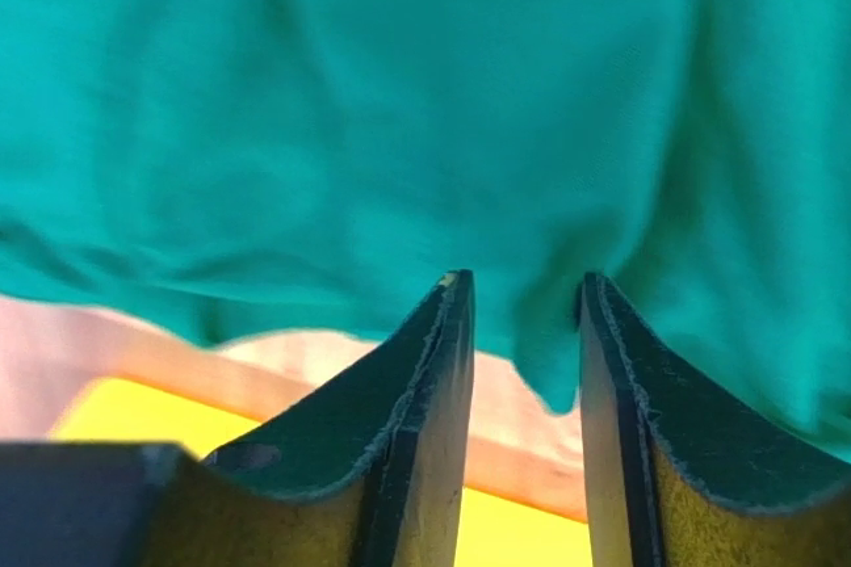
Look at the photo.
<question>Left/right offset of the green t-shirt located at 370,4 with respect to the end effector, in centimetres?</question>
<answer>Left 2.9 cm.</answer>
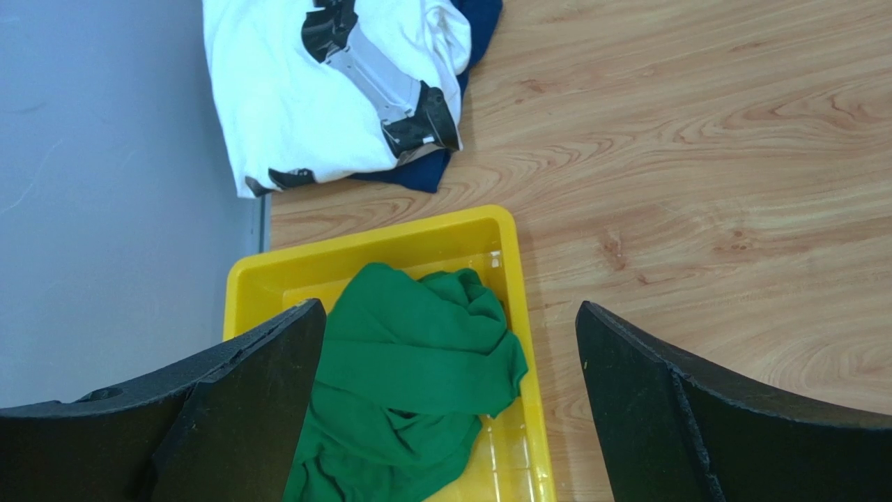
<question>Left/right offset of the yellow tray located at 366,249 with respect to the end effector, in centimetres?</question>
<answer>Left 7.0 cm.</answer>
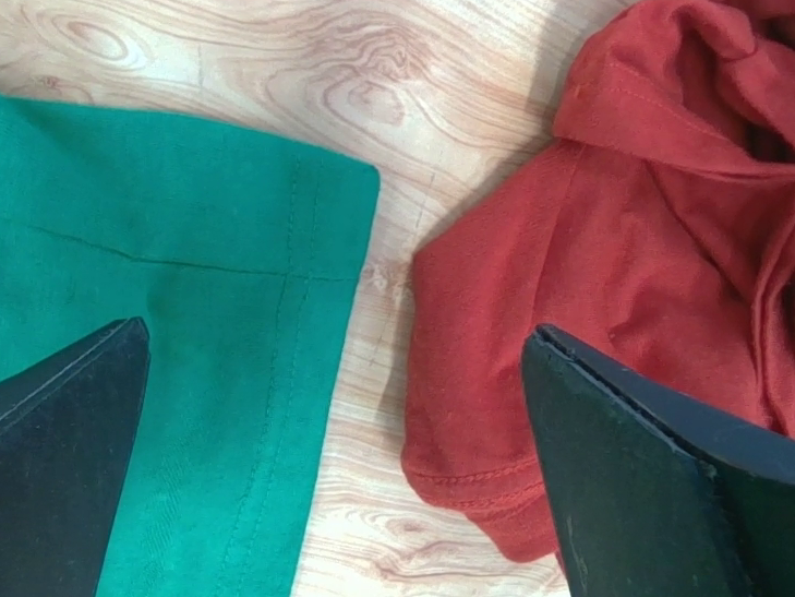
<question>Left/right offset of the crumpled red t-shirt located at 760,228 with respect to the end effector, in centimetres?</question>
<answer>Right 12.3 cm.</answer>
